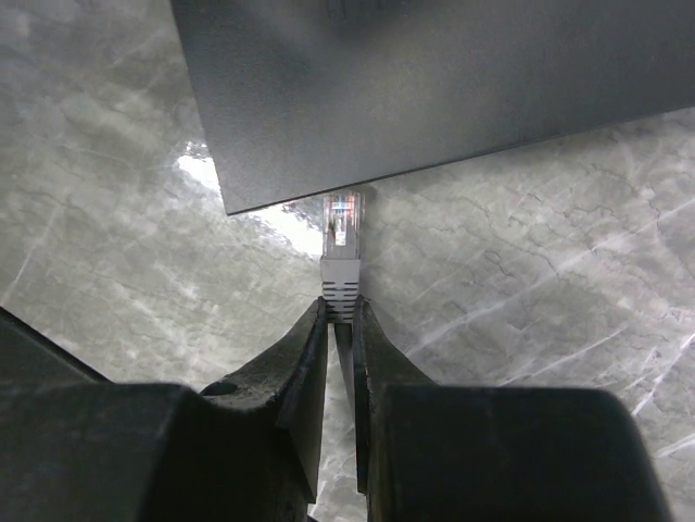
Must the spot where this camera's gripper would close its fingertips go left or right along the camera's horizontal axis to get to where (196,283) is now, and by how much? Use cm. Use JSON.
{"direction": "left", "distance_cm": 5.6}

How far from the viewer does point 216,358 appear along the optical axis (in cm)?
16.7

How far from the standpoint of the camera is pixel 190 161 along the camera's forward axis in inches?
6.09

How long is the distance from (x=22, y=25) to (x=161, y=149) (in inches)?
2.60

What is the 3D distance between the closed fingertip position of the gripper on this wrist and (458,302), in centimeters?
4.2

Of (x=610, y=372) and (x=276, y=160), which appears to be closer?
(x=276, y=160)

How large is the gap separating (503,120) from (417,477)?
108 mm

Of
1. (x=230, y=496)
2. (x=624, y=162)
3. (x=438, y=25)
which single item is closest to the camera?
(x=230, y=496)

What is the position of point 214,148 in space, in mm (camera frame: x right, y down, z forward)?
(-42, -33, 127)

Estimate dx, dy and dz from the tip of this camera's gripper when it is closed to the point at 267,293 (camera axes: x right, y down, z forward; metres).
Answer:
(-0.028, -0.006, 0.011)

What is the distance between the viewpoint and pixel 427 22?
0.375 feet

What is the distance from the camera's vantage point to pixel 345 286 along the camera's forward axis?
13.9 cm

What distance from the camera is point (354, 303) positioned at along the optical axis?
13.8 centimetres

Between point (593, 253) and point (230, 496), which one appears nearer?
point (230, 496)

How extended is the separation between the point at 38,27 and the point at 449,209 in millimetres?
160

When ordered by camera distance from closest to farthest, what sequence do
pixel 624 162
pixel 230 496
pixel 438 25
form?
pixel 230 496
pixel 438 25
pixel 624 162

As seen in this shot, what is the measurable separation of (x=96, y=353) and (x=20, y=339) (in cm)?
3.3

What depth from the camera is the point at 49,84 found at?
0.511 ft

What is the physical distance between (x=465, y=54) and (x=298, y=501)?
0.113 m

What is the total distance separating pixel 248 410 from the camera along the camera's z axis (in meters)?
0.042

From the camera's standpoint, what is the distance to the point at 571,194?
0.141 meters

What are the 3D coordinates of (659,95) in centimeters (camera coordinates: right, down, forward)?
(8.0, -4.3, 11.1)

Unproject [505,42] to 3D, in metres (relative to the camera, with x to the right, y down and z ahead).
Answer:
(0.040, -0.057, 0.113)

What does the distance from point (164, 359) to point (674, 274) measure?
0.189 m

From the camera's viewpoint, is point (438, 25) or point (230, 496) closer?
point (230, 496)

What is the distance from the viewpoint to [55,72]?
154mm

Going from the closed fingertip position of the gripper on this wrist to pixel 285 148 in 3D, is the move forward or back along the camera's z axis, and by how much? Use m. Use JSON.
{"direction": "back", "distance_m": 0.025}
